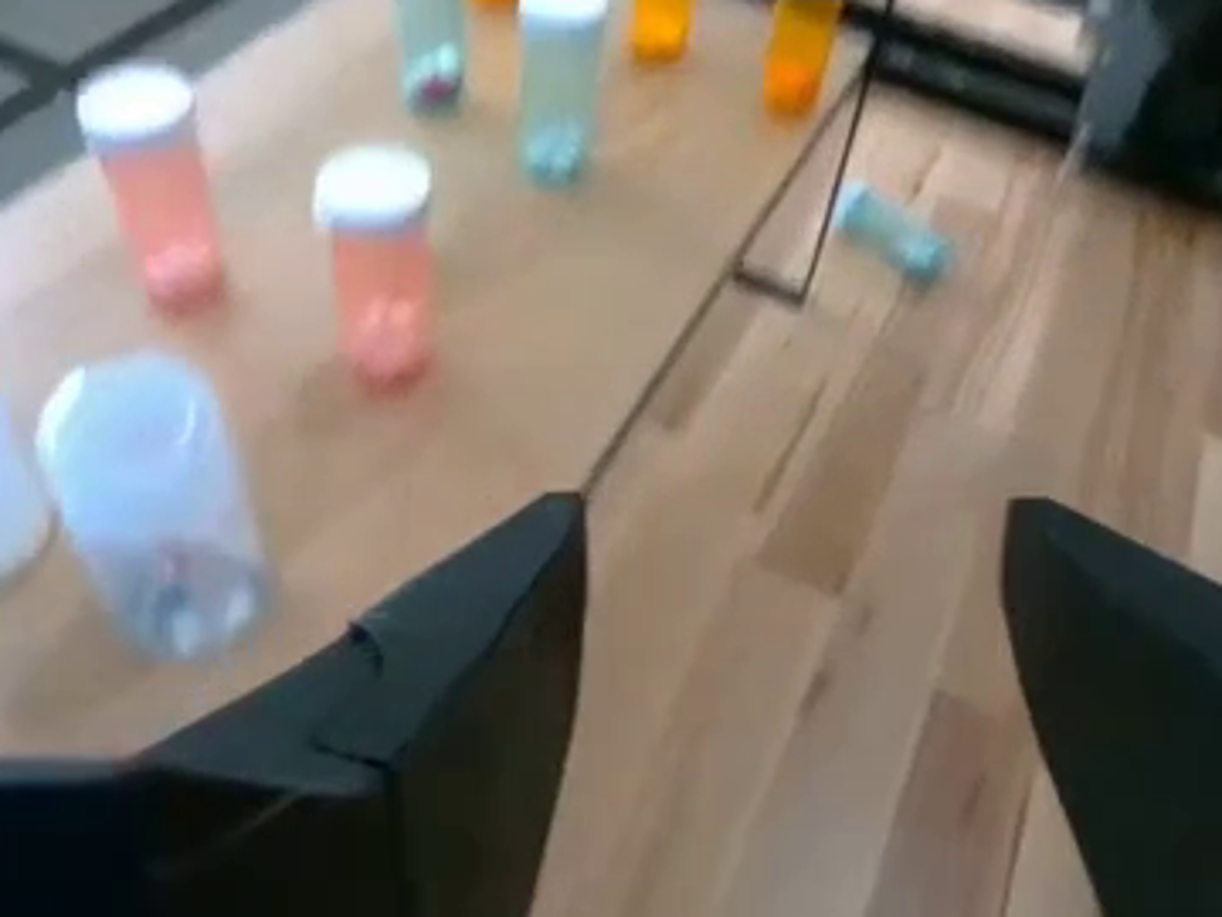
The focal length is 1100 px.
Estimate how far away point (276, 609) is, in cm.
24.3
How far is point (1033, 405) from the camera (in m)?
0.53
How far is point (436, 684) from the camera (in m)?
0.07
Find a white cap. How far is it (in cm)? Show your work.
Pixel: (375, 178)
Opposite edges: (313, 188), (429, 188)
Apparent span = 429 - 313 = 116 px
True span ~ 2.6 cm
Distance from the camera = focal length * true span / apparent span = 1100 * 2.6 / 116 = 24.7 cm
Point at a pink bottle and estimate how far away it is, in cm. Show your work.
Pixel: (140, 96)
Opposite edges: (128, 66), (176, 306)
Apparent span = sqrt((176 - 128)**2 + (306 - 66)**2) = 245 px
True span ~ 6.4 cm
Distance from the camera = focal length * true span / apparent span = 1100 * 6.4 / 245 = 28.7 cm
